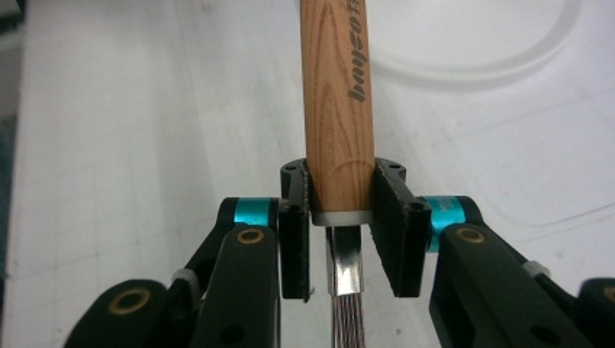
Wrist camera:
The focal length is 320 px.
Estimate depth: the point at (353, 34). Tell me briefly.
91 mm or so.
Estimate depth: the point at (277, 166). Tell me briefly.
197 mm or so.
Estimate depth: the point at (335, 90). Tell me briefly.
88 mm or so.
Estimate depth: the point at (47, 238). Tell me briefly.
184 mm or so.
